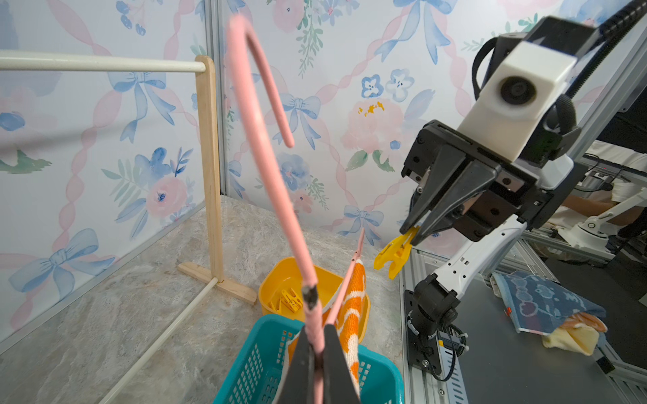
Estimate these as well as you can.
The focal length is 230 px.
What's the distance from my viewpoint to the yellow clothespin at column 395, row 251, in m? 0.182
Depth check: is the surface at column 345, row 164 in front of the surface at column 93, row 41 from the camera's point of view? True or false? false
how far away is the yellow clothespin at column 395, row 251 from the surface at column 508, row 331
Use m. 0.681
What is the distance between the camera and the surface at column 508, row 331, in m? 0.608
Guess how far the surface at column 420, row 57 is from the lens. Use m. 0.578
